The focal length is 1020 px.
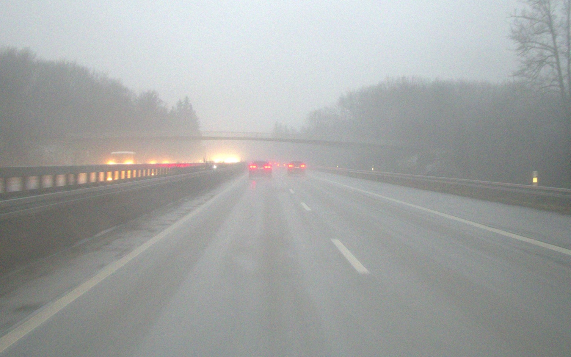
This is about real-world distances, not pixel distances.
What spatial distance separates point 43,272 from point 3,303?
2.48 meters

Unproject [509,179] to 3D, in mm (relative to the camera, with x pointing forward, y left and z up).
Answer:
(36841, -8180, -157)

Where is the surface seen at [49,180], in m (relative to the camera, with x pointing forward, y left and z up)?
(19.88, 4.57, -0.10)

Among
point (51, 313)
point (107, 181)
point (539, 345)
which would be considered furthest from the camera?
point (107, 181)

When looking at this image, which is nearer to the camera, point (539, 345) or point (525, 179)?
point (539, 345)

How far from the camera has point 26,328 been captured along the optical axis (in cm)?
905

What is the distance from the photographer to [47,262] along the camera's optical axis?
13.8m

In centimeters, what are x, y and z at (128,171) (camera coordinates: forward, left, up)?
(3058, 464, 9)

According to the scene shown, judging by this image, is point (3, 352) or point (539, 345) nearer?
point (3, 352)

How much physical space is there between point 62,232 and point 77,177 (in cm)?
712

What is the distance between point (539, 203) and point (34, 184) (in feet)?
74.9

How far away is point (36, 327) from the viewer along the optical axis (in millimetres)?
9145

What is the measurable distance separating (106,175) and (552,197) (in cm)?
1750

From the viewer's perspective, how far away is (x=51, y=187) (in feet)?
65.7

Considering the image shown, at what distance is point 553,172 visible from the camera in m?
36.6

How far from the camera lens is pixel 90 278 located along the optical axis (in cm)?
1275

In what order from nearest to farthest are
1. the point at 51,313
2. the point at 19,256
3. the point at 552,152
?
the point at 51,313 < the point at 19,256 < the point at 552,152

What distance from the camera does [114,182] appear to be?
2809cm

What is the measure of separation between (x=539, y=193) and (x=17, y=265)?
2718 centimetres

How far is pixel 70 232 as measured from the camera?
15754mm

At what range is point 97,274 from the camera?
12.9 meters

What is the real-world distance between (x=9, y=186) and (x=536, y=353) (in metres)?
11.3

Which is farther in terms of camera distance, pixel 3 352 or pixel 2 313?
pixel 2 313
